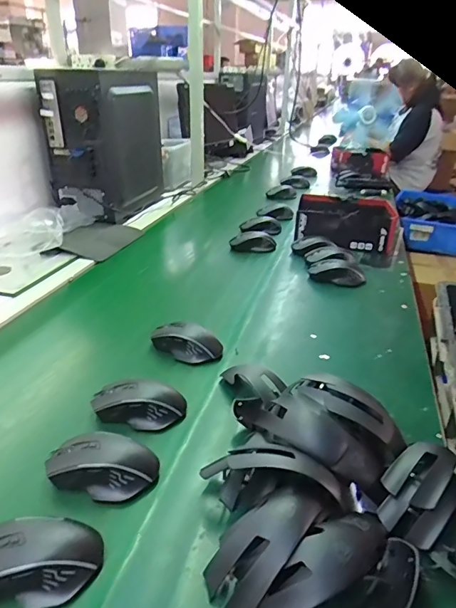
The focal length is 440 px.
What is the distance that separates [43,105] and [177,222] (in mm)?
560

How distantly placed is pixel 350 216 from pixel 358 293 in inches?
9.86

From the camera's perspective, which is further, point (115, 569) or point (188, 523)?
point (188, 523)

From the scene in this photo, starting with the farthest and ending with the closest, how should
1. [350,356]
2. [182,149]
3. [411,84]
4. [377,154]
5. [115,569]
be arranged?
[411,84] > [377,154] > [182,149] > [350,356] > [115,569]

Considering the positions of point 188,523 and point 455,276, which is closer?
point 188,523

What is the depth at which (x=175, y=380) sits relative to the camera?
654 millimetres

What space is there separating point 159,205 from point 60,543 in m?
1.15

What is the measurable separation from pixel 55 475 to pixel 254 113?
2612 mm

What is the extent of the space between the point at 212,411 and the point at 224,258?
1.890 ft

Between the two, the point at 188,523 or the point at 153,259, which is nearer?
the point at 188,523

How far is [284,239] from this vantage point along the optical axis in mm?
1211

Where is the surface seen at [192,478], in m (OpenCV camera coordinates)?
(-0.038, 0.189, 0.477)

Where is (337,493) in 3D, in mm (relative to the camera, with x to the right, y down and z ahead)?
(101, 175, 408)

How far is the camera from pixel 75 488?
0.46 metres

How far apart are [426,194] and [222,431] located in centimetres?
216.7

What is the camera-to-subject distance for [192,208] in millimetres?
1623

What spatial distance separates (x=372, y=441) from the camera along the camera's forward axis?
45.5cm

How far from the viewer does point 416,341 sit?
72.0cm

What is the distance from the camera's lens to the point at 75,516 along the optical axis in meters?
0.45

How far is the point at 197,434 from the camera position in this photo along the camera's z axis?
1.707 feet

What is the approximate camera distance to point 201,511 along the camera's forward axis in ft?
1.49

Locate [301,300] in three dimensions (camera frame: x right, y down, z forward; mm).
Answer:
(146, -8, 872)

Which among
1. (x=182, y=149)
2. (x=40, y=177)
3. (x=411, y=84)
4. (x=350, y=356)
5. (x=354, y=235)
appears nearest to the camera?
(x=350, y=356)
